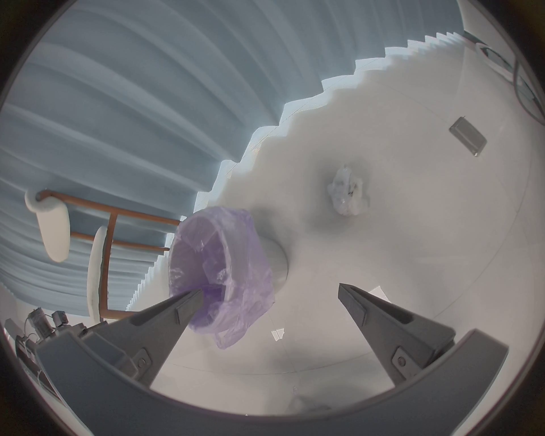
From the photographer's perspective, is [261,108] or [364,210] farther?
[261,108]

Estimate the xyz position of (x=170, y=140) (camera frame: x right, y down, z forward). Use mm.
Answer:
(-378, -290, 441)

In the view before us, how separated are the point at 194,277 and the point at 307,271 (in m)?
0.291

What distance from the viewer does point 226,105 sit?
446mm

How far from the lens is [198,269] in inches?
12.92

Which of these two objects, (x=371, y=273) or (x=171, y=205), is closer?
(x=371, y=273)

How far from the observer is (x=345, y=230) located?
34.6cm

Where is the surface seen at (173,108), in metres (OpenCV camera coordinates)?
(-0.284, -0.312, 0.310)

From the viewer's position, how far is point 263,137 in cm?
60.5

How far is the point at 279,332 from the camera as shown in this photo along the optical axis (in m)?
0.361

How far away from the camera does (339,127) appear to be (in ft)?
1.376

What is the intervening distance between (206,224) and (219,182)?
47.7cm

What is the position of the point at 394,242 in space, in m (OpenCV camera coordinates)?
(0.280, 0.056, 0.276)

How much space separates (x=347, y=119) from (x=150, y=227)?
103.6 centimetres

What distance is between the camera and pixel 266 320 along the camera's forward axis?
0.393 m

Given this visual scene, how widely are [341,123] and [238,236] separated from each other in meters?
0.490

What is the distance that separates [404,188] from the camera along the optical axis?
283mm

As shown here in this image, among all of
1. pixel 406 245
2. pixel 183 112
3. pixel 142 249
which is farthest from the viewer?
pixel 142 249

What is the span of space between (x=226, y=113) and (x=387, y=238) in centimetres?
64.0

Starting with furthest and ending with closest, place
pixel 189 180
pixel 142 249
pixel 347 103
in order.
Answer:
1. pixel 142 249
2. pixel 189 180
3. pixel 347 103

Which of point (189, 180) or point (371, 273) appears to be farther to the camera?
point (189, 180)

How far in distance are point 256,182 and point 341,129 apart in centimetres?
35.9

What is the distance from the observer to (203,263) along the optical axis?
33.2 cm
